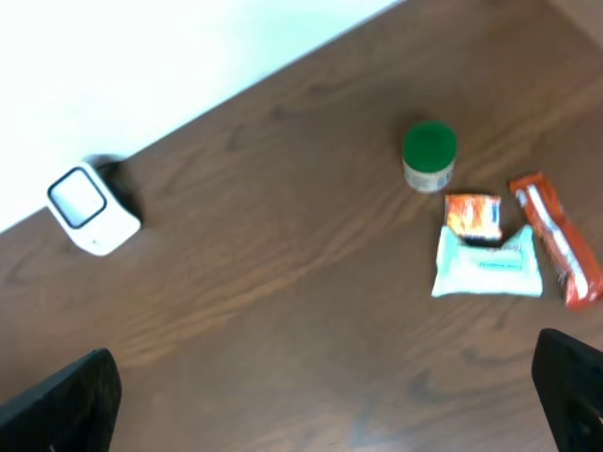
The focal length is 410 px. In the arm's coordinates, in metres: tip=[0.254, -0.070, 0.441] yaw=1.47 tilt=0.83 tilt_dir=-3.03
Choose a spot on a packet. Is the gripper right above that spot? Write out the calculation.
Packet: pixel (476, 270)
Going straight down, the gripper lands at: (399, 384)
Gap right in the image ≈ 0.103 m
Gap up in the image ≈ 0.130 m
Image right, in the arm's axes = (cos(yaw), sin(yaw)) = (cos(1.47), sin(1.47)) = (0.101, 0.995)
Image up, in the arm's axes = (-sin(yaw), cos(yaw)) = (-0.995, 0.101)
Move = gap right × image right + gap up × image up = 0.103 × (0.101, 0.995) + 0.130 × (-0.995, 0.101) = (-0.119, 0.116) m
New position = tip + move = (0.254, -0.070) + (-0.119, 0.116) = (0.135, 0.046) m
Distance to move = √((-0.119)² + 0.116²) = 0.166 m
Lined up (within 0.02 m)? 0.166 ≥ 0.02, so no
